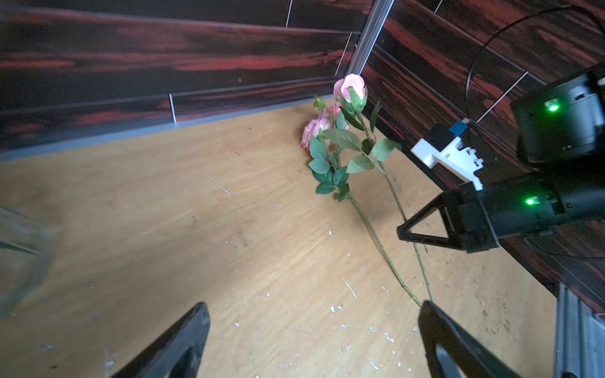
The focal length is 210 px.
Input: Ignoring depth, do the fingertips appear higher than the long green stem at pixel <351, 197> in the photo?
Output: No.
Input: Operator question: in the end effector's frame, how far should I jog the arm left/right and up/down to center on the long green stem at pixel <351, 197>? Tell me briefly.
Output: Move the gripper 8.4 centimeters right and 11.3 centimeters down.
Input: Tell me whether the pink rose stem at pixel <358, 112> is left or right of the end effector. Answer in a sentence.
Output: For alignment with the pink rose stem at pixel <358, 112>, the direction of travel is right.
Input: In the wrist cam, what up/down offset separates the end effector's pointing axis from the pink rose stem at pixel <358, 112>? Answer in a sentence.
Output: To line the gripper up with the pink rose stem at pixel <358, 112> in its own frame, it must move 3.4 centimeters up.
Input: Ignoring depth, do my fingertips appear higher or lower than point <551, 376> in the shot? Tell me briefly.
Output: The fingertips are higher in the shot.
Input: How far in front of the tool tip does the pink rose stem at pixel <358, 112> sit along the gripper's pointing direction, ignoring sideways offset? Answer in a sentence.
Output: In the gripper's forward direction, the gap from the tips to the pink rose stem at pixel <358, 112> measures 34.4 centimeters.
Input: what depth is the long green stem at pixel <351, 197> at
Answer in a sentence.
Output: The long green stem at pixel <351, 197> lies at roughly 42.2 centimeters from the camera.
